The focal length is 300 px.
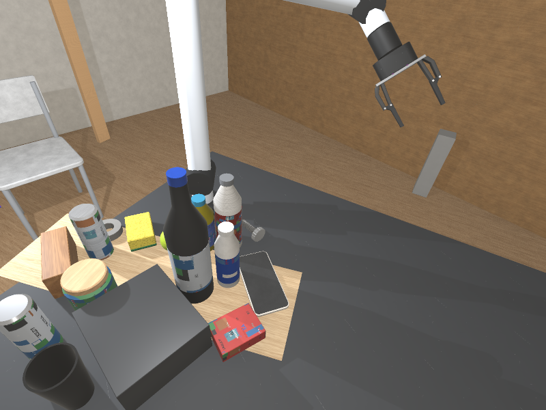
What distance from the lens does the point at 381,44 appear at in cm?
68.0

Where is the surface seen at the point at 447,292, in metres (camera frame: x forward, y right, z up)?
(0.687, 0.398, -0.199)

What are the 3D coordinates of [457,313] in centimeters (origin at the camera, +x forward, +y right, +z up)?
(64.7, 39.7, -23.3)

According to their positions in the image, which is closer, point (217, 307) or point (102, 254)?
point (217, 307)

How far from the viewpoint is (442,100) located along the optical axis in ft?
2.27

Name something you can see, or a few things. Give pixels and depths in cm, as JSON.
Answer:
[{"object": "box", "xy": [142, 335], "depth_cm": 49.0}, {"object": "jar", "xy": [87, 281], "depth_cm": 52.9}, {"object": "block", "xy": [56, 257], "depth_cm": 61.2}, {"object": "can", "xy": [26, 324], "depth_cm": 45.9}]

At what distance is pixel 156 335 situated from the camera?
1.610ft

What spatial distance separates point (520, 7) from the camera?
181.7cm

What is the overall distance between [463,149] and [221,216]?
2394 mm

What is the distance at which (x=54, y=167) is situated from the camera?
5.729 feet

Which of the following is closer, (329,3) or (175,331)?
(175,331)

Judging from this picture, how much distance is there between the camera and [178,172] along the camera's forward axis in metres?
0.46

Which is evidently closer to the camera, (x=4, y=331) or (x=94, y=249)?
(x=4, y=331)

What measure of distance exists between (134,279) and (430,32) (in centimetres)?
256.7

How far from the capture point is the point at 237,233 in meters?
0.71

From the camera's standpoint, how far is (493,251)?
2094 mm

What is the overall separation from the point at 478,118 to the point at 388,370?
7.573 feet

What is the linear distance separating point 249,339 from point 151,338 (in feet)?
0.55
